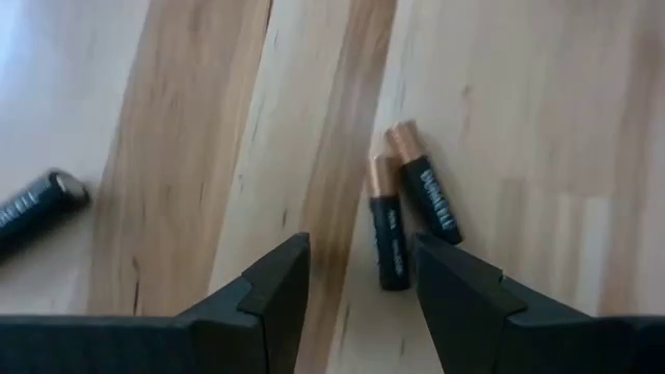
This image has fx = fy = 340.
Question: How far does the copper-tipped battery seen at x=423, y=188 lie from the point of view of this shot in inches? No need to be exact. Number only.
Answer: 4

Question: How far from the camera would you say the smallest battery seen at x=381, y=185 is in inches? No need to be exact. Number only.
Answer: 4

